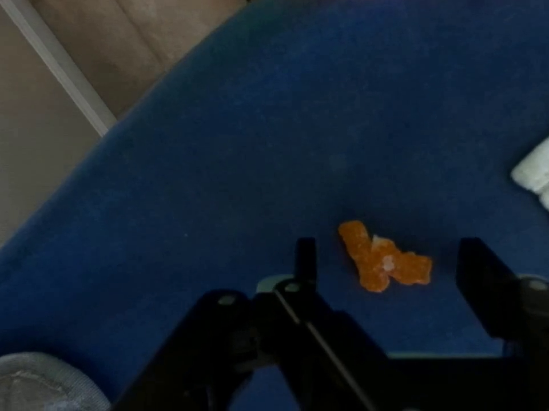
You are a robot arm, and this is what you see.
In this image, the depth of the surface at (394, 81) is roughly 6.1 inches.
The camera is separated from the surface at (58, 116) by 40.2 inches.
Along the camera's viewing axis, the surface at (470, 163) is 6.2 inches out.
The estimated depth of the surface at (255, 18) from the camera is 6.2 inches.
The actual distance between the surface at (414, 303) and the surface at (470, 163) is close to 2.5 inches.
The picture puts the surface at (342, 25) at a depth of 6.0 inches.
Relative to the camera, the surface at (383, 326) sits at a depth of 7.0 inches.
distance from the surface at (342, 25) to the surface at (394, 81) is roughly 1.1 inches
